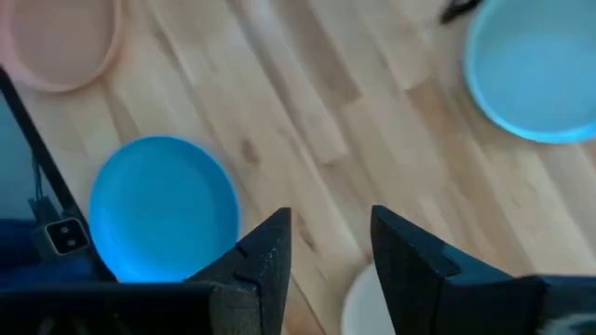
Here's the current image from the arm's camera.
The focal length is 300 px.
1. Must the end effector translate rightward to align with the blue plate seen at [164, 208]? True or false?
False.
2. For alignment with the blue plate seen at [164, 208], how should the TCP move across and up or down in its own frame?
19.3 centimeters left, 13.2 centimeters down.
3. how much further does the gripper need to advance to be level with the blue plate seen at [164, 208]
25.3 centimeters.
